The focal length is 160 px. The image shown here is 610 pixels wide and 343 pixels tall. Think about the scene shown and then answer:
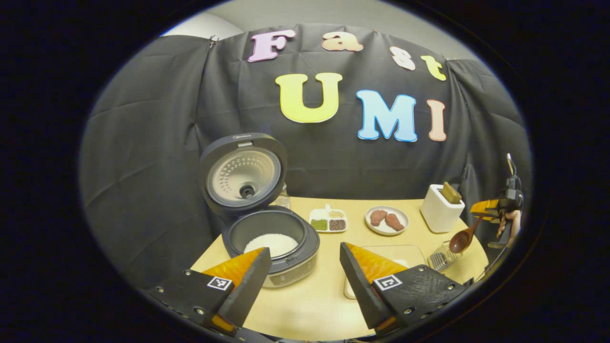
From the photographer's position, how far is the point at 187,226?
67.2 centimetres

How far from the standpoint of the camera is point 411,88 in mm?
601

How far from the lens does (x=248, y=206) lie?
43.8 centimetres

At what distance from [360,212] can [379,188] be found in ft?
0.870

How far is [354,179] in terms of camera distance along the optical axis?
86.6 centimetres

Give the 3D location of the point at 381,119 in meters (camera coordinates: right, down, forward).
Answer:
(0.417, -0.352, 0.715)

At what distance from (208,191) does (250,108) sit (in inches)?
25.75

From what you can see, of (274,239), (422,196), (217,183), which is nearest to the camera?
(217,183)

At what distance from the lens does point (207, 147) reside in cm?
28.6

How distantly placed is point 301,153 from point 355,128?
33.7 centimetres

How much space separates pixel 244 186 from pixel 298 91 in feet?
2.088

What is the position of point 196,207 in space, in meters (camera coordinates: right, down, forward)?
(-0.699, 0.231, 0.767)

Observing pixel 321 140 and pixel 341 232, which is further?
pixel 321 140

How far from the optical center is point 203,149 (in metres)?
0.823

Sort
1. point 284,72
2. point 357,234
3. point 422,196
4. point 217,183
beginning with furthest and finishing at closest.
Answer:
point 422,196
point 284,72
point 357,234
point 217,183

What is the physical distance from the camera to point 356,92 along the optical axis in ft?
2.212

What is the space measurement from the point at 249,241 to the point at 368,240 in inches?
17.48

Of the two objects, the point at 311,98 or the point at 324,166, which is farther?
the point at 324,166

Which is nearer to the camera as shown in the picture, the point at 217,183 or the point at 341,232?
the point at 217,183

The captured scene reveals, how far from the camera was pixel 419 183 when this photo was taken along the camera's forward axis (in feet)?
2.701

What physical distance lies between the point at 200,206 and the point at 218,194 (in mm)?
655

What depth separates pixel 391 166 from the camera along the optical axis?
2.655ft

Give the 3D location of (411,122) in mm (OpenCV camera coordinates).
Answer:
(621, -358, 691)
